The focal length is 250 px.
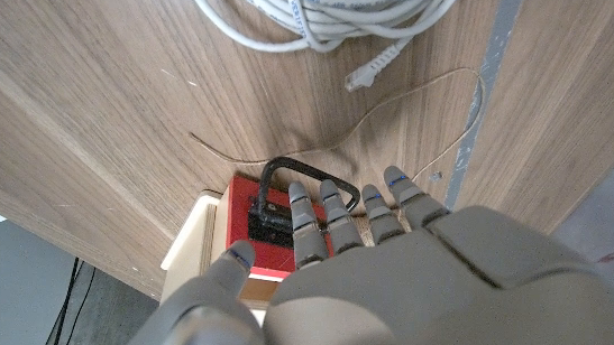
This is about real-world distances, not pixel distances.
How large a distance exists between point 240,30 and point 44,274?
1.334 metres

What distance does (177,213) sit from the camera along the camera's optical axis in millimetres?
281

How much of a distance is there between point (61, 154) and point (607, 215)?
2.498ft

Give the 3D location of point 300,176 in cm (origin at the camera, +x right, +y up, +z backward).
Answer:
(-0.7, -0.5, -27.1)

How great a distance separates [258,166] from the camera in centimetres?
25.6

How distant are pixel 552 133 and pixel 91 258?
1.880ft

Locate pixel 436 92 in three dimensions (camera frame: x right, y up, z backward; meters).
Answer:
(0.120, 0.068, -0.230)

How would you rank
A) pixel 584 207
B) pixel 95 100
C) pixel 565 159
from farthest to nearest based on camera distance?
1. pixel 584 207
2. pixel 565 159
3. pixel 95 100

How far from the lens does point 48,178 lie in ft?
0.755

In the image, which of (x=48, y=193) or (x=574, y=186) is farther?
(x=574, y=186)

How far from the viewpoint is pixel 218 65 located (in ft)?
0.624

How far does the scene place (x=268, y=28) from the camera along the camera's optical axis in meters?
0.178

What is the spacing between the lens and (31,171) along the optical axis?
0.224m

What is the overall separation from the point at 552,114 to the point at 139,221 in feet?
1.545

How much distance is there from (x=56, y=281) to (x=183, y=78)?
4.289 ft

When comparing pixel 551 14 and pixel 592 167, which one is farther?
pixel 592 167

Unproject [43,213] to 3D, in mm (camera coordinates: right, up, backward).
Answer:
(-255, -38, -254)

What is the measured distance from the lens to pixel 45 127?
202 millimetres

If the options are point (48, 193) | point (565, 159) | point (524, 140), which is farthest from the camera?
point (565, 159)

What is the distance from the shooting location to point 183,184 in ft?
0.841

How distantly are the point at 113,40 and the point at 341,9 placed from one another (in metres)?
0.147

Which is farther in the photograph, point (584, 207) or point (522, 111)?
point (584, 207)

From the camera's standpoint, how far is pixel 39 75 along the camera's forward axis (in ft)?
0.589
